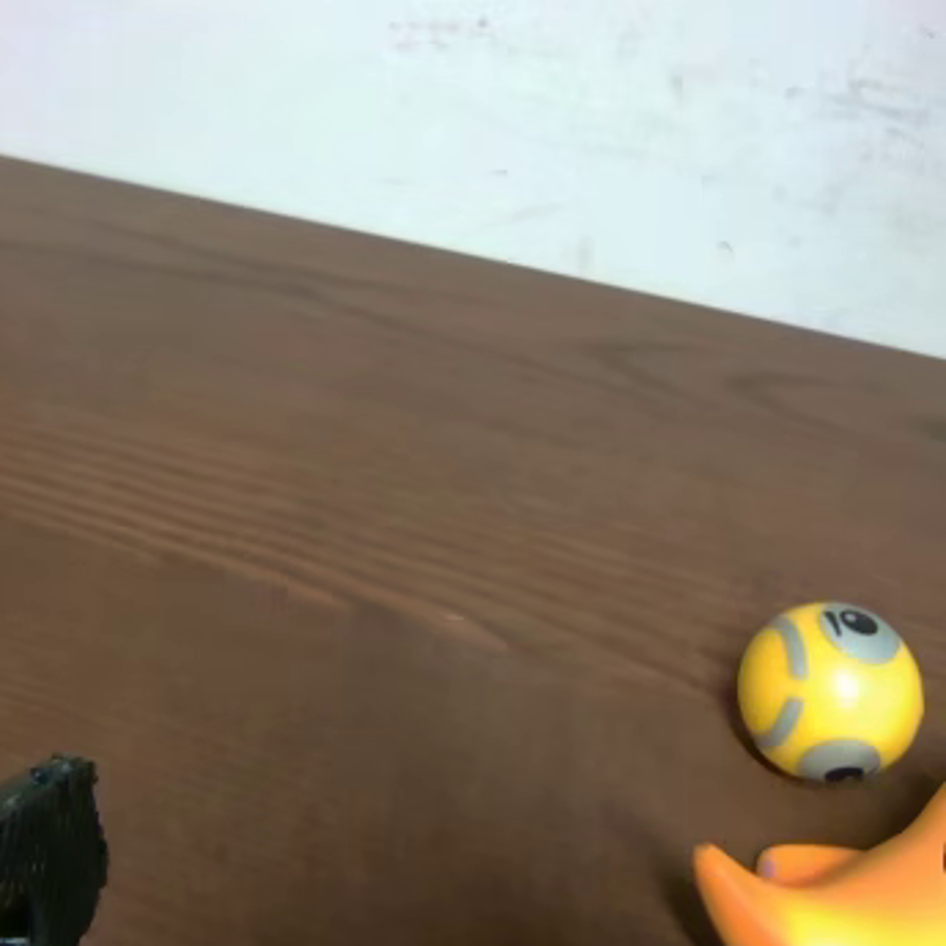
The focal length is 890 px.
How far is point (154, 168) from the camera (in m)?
0.644
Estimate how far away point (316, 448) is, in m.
0.418
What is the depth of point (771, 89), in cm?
53.3
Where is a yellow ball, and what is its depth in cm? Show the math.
Location: (826, 670)
Endpoints: (738, 692), (919, 692)
Apparent span = 919 − 738 = 181 px
Physical span ≈ 5.6 cm
Depth = focal length × physical span / apparent span = 890 × 5.6 / 181 = 27.5 cm
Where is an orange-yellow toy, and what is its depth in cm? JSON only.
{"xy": [845, 917], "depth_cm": 20.2}
